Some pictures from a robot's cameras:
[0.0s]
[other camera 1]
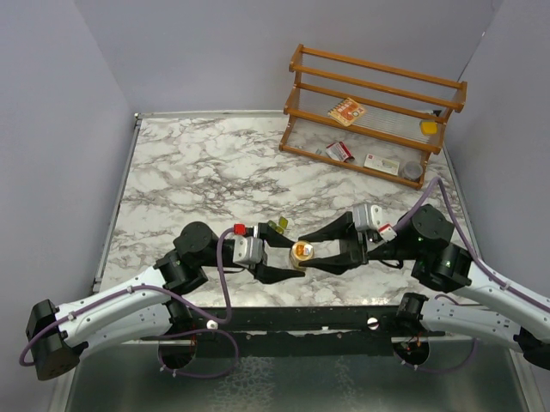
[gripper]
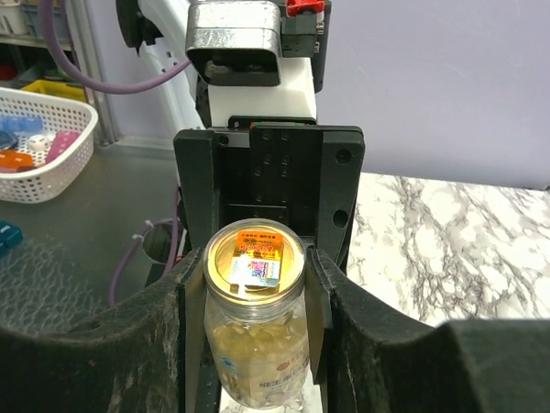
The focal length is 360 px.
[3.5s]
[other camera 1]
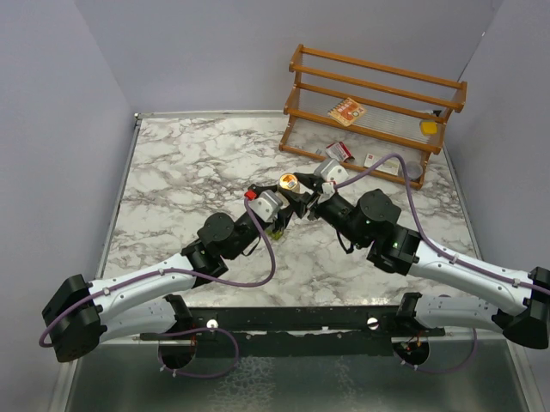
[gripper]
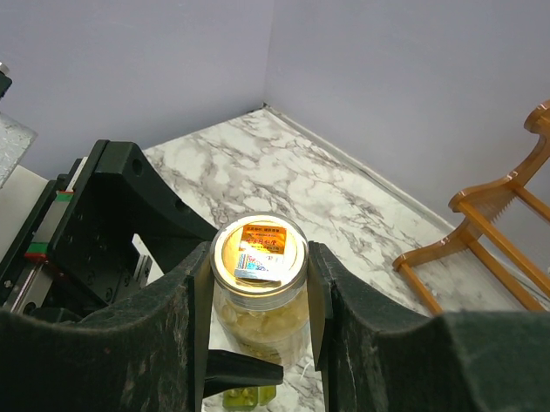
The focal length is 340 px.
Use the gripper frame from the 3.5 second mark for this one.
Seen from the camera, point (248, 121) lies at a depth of 33.5 inches.
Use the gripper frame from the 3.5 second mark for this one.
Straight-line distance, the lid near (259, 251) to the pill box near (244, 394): 13.3 inches.
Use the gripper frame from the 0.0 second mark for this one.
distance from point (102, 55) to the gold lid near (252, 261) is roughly 26.8 inches
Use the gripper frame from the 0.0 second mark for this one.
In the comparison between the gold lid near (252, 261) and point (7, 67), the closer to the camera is the gold lid near (252, 261).
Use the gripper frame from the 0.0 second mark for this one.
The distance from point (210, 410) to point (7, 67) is 109.5 inches.
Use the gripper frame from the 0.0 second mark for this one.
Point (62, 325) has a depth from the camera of 18.6 inches.
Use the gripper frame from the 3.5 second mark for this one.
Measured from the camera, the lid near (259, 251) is 5.3 inches away.
